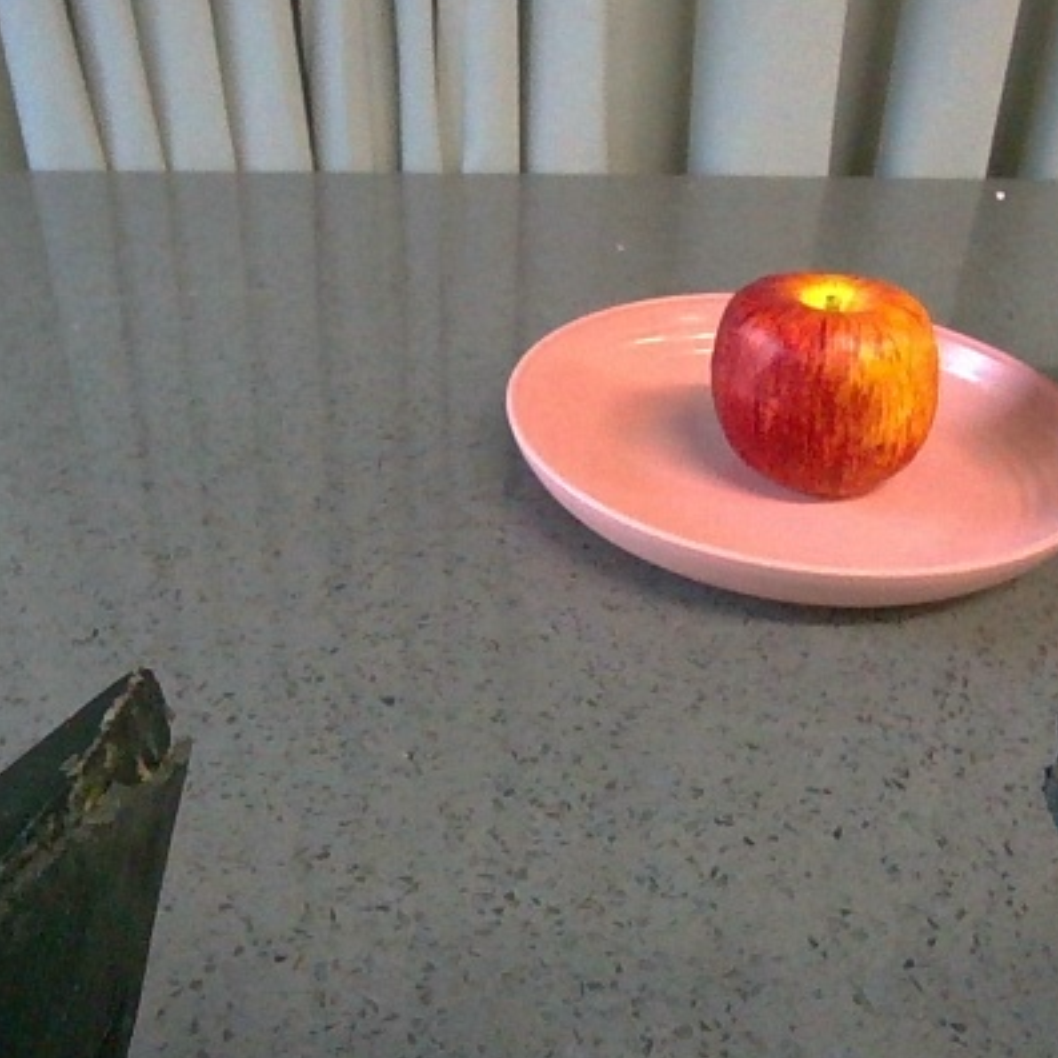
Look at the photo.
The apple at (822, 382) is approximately 6.7 cm in width.
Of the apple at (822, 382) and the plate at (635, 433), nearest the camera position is the apple.
